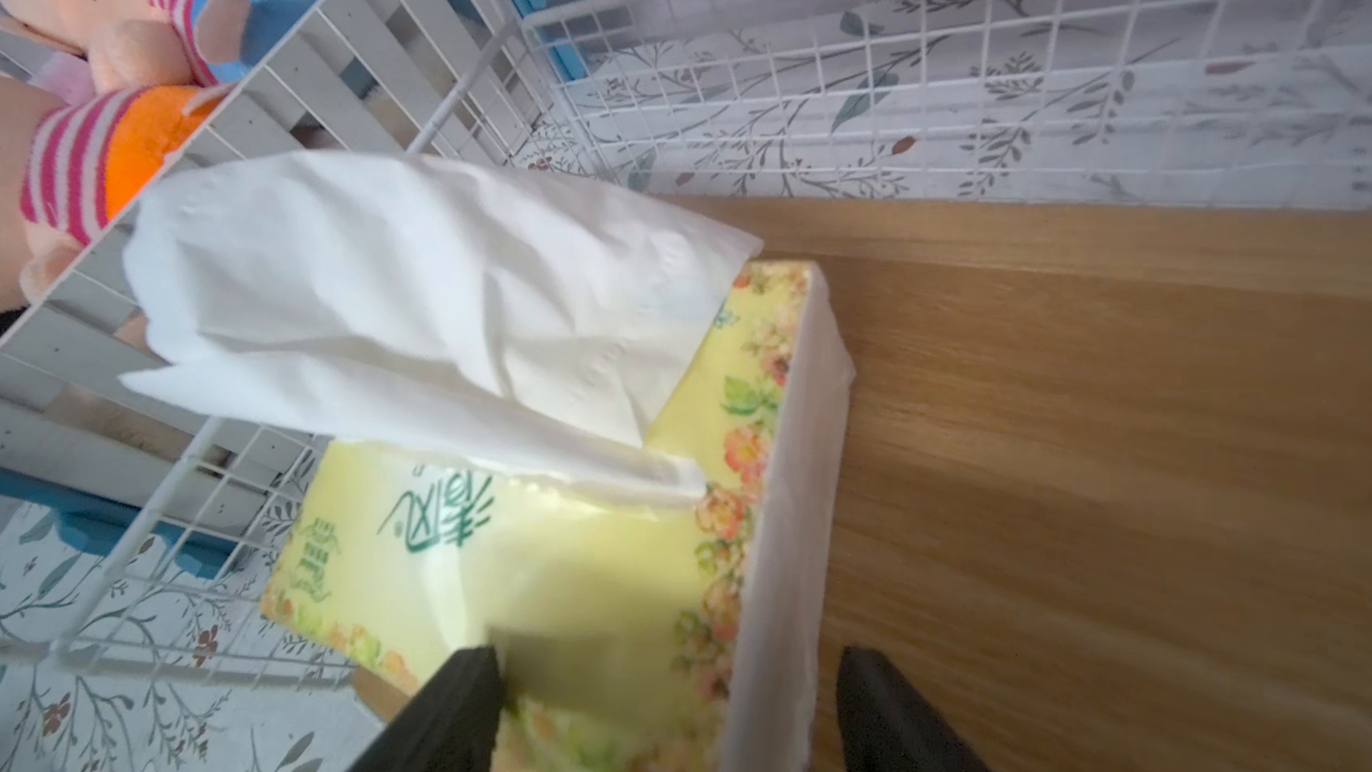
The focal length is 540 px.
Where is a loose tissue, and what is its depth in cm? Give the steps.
Pixel: (417, 295)
Opposite edges: (126, 245), (695, 353)
Size in the image = √((695 − 126)² + (353 − 245)²) = 579 px
Real size ≈ 11.2 cm
Depth = focal length × real size / size in the image = 540 × 11.2 / 579 = 10.4 cm
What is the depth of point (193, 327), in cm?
9.8
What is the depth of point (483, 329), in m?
0.10
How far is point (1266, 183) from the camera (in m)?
0.14
